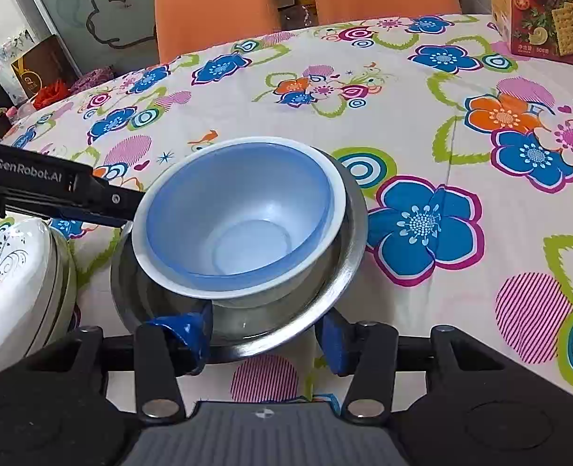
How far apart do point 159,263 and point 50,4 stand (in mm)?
1895

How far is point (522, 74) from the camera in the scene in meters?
0.284

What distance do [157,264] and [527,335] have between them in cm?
18.6

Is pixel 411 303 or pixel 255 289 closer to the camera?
pixel 255 289

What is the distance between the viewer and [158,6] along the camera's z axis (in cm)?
80.0

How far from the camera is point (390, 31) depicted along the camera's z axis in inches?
15.58

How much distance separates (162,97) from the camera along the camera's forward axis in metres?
0.412

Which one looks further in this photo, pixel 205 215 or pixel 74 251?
pixel 74 251

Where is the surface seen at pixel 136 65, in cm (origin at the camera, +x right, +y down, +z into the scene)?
(-73.0, -82.6, 147.7)

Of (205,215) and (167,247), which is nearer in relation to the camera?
(167,247)

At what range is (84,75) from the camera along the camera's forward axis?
143.2 centimetres

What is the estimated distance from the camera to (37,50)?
1.208 metres

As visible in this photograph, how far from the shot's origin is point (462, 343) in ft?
0.264

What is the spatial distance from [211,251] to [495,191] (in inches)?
7.43

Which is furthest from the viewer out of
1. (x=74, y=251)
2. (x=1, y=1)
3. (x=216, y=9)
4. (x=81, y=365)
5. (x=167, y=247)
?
(x=1, y=1)

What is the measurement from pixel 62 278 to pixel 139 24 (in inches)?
61.34

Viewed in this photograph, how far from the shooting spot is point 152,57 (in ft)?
4.759

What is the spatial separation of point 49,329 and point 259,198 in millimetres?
172

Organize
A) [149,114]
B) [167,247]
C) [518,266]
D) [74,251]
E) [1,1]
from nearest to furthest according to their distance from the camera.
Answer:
[167,247] → [518,266] → [74,251] → [149,114] → [1,1]

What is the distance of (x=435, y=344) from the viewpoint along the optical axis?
8.3cm

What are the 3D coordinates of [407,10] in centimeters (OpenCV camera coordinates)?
(31.6, -55.3, 71.9)

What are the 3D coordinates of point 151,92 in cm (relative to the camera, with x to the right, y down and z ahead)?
(-18.9, -19.8, 44.3)

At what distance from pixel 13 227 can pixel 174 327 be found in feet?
0.923
